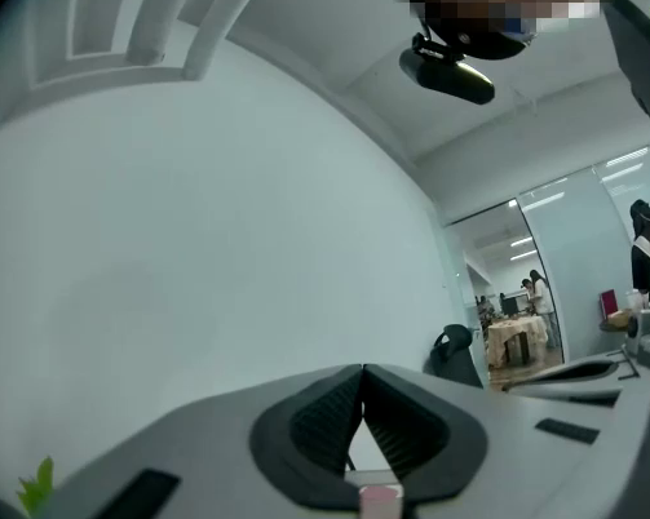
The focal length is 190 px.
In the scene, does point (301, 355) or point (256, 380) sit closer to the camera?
point (256, 380)

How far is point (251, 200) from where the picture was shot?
52.4 centimetres

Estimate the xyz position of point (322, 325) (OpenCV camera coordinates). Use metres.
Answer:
(-0.010, 0.189, 0.541)

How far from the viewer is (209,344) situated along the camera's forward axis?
1.174 ft

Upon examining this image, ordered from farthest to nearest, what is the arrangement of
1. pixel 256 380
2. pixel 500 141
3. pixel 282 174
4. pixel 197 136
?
pixel 500 141, pixel 282 174, pixel 197 136, pixel 256 380

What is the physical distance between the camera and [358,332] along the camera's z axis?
61.8cm

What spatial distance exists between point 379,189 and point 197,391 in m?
1.131

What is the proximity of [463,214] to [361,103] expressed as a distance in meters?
1.628

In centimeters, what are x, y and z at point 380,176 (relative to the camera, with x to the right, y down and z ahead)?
(32.7, -51.6, 111.8)

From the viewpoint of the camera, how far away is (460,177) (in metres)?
1.898

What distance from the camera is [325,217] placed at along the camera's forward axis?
27.14 inches

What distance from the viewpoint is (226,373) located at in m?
0.355

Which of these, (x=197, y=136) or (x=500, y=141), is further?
(x=500, y=141)

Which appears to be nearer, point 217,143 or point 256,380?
point 256,380

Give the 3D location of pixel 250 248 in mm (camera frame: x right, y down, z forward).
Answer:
(-186, -28, 482)

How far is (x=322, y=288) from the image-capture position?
1.922 ft

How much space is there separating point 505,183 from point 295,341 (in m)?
2.481

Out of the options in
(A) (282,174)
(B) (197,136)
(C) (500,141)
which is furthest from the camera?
(C) (500,141)

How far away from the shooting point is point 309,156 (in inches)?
29.25

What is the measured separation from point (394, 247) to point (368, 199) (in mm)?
275

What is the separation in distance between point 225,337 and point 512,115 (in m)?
3.080

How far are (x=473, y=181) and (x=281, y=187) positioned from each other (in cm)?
227.4

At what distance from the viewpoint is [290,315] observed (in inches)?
19.37
